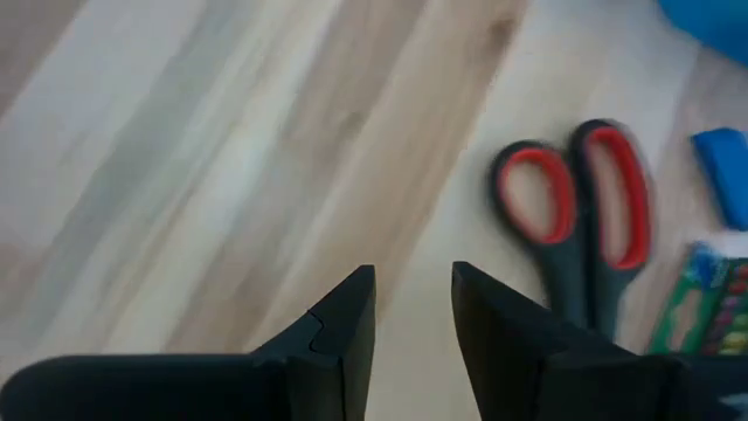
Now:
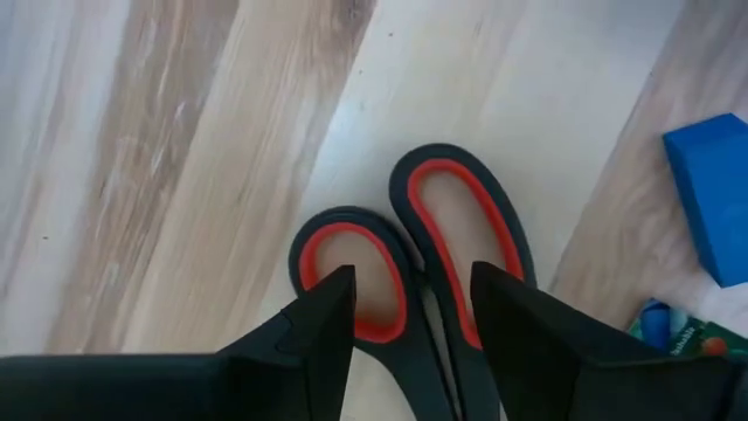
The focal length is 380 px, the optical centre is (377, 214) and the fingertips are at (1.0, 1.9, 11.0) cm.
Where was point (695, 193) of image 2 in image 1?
[719, 169]
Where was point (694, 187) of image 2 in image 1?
[718, 166]
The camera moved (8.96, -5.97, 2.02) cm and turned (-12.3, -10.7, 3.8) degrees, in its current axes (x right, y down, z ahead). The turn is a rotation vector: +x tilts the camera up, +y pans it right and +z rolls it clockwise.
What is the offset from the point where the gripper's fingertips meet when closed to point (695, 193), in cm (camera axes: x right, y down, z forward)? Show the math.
Match in image 1: (719, 169)
Lens distortion: small
Corrected for the turn = (719, 169) rotated by (12.3, 10.7, -3.8) degrees = (899, 28)
Shift in x = 899 - 695 = 204 px
Pixels from centre = 899 - 377 = 522 px
Depth = (focal length * move right - pixels from centre * move ahead) / shift = (380 * 8.96 - 522 * 2.02) / 204 = (3404.8 - 1054.44) / 204 = 2350.36 / 204 = 11.5 cm
Right of the camera: about 9.8 cm
Down from the camera: about -0.6 cm
From the fingertips = (right, down, depth) - fingertips = (9.8, -0.6, 11.5) - (1.0, 1.9, 11.0) = (8.8, -2.5, 0.5) cm
Between the fingers? no
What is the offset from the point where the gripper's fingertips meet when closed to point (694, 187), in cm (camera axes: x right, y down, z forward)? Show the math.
Match in image 1: (718, 166)
Lens distortion: small
Corrected for the turn = (718, 166) rotated by (12.3, 10.7, -3.8) degrees = (898, 24)
Shift in x = 898 - 694 = 204 px
Pixels from centre = 898 - 377 = 521 px
Depth = (focal length * move right - pixels from centre * move ahead) / shift = (380 * 8.96 - 521 * 2.02) / 204 = (3404.8 - 1052.42) / 204 = 2352.38 / 204 = 11.5 cm
Right of the camera = (x - centre x) * depth / focal length = (694 - 377) * 11.5 / 380 = 9.6 cm
Down from the camera = (y - centre y) * depth / focal length = (187 - 214) * 11.5 / 380 = -0.8 cm
From the fingertips = (right, down, depth) - fingertips = (9.6, -0.8, 11.5) - (1.0, 1.9, 11.0) = (8.6, -2.7, 0.5) cm
Between the fingers? no
